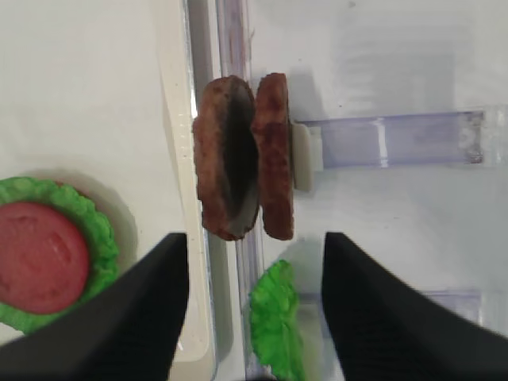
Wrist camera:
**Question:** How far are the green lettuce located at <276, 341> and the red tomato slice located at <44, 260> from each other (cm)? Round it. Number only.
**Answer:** 17

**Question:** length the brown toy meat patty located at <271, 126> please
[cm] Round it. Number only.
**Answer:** 8

